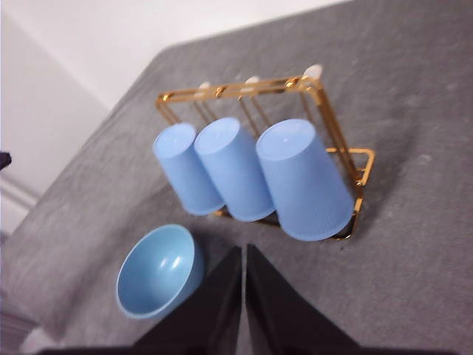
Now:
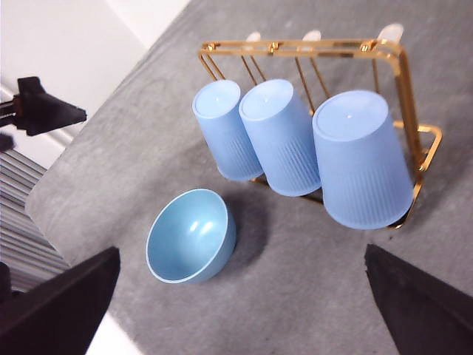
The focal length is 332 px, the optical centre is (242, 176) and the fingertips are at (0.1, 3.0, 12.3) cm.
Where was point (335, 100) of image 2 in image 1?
[274, 128]
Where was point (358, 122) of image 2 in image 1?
[293, 143]
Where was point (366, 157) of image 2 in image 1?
[303, 171]
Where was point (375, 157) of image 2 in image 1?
[310, 171]
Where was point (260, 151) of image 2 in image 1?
[217, 181]
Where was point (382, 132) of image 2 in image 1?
[312, 149]
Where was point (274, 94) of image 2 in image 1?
[223, 129]
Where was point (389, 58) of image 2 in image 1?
[309, 90]
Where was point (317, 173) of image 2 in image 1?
[270, 196]
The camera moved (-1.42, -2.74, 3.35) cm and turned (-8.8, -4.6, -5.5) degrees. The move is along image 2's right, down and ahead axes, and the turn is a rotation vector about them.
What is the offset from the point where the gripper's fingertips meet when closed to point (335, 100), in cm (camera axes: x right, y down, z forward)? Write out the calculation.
Same point in image 1: (274, 128)
Lens distortion: small
Corrected for the turn = (274, 128) rotated by (8.8, 4.6, 5.5) degrees = (310, 78)
Disparity in x = 310 − 335 = -25 px
Pixels from centre = 310 − 242 = 68 px
Depth = (focal length × move right − pixels from centre × move ahead) ÷ disparity = (332 × (-1.42) − 68 × 3.35) ÷ (-25) = (-471.44 − 227.8) ÷ (-25) = -699.24 ÷ (-25) = 28.0 cm
Right of the camera = (x − centre x) × depth ÷ focal length = (335 − 242) × 28.0 ÷ 332 = 7.8 cm
Down from the camera = (y − centre y) × depth ÷ focal length = (100 − 176) × 28.0 ÷ 332 = -6.4 cm
From the fingertips = (right, down, depth) − fingertips = (7.8, -6.4, 28.0) − (0.1, 3.0, 12.3) = (7.7, -9.4, 15.7) cm
Between the fingers? no
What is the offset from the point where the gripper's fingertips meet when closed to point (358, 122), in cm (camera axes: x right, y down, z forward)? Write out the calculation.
Same point in image 1: (293, 143)
Lens distortion: small
Corrected for the turn = (293, 143) rotated by (8.8, 4.6, 5.5) degrees = (328, 96)
Disparity in x = 328 − 358 = -30 px
Pixels from centre = 328 − 242 = 86 px
Depth = (focal length × move right − pixels from centre × move ahead) ÷ disparity = (332 × (-1.42) − 86 × 3.35) ÷ (-30) = (-471.44 − 288.1) ÷ (-30) = -759.54 ÷ (-30) = 25.3 cm
Right of the camera = (x − centre x) × depth ÷ focal length = (358 − 242) × 25.3 ÷ 332 = 8.8 cm
Down from the camera = (y − centre y) × depth ÷ focal length = (122 − 176) × 25.3 ÷ 332 = -4.1 cm
From the fingertips = (right, down, depth) − fingertips = (8.8, -4.1, 25.3) − (0.1, 3.0, 12.3) = (8.7, -7.1, 13.0) cm
Between the fingers? no
